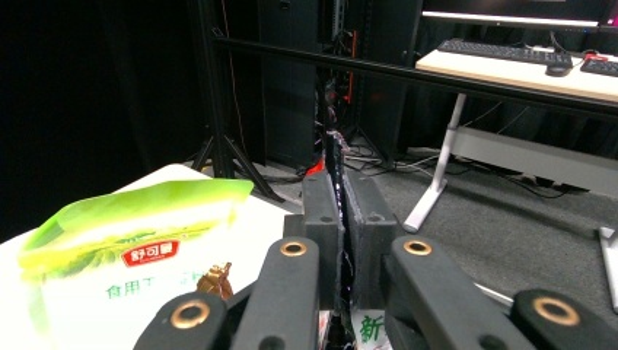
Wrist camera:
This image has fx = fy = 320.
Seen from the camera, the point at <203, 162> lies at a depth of 148.2 centimetres.
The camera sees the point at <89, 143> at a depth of 114.6 centimetres.
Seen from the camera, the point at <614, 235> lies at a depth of 134.5 centimetres.
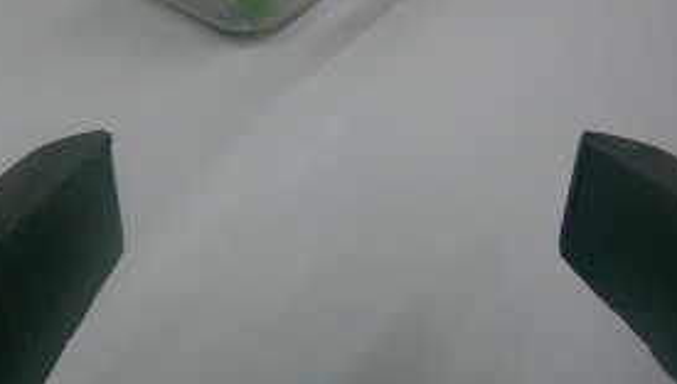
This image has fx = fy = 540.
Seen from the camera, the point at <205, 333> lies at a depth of 15.2 centimetres.
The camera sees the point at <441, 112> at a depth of 19.8 centimetres.
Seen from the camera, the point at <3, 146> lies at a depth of 20.8 centimetres.
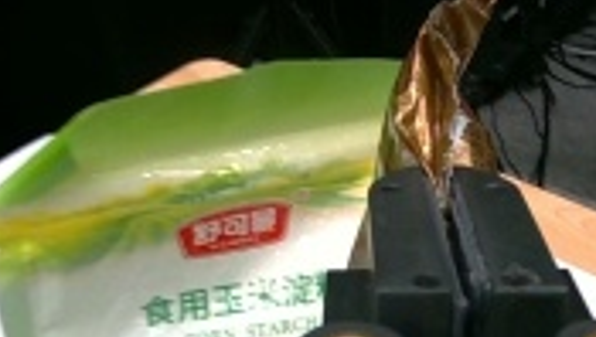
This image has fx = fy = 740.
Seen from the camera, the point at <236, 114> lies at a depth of 23.8 centimetres.
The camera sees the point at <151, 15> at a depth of 147.9 centimetres.
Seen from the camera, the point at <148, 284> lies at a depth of 25.7 centimetres.
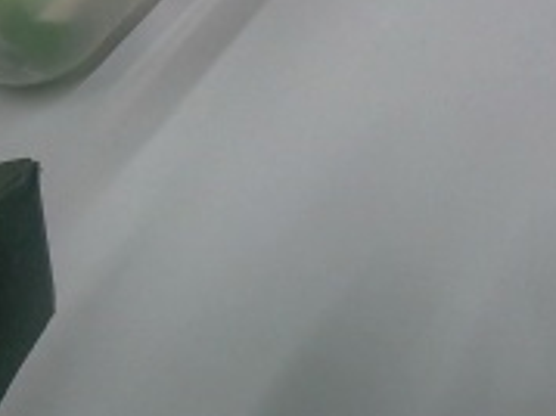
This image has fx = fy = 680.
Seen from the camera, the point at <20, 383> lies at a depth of 14.4 centimetres.
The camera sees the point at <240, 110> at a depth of 17.7 centimetres.
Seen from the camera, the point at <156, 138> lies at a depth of 17.7 centimetres.
